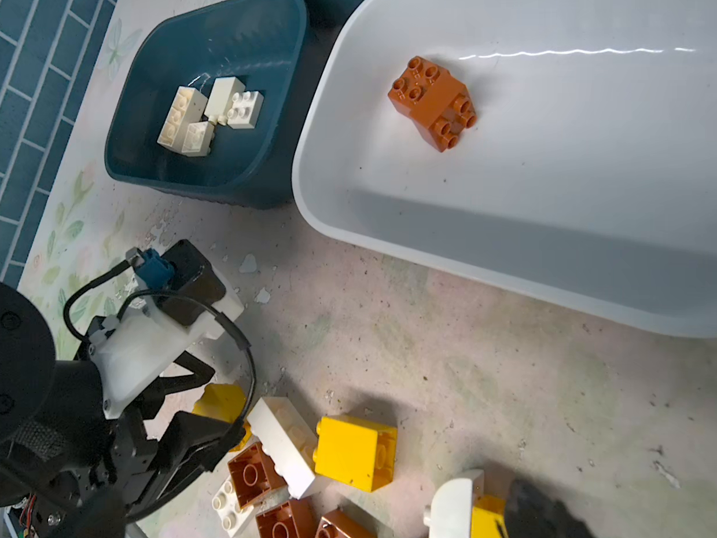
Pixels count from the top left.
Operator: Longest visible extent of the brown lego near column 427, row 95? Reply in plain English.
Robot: Looks like 57 mm.
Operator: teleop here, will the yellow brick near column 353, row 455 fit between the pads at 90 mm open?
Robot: yes
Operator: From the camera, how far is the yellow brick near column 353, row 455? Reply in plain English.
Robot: 229 mm, roughly.
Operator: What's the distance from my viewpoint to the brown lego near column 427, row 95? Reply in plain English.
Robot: Roughly 249 mm.
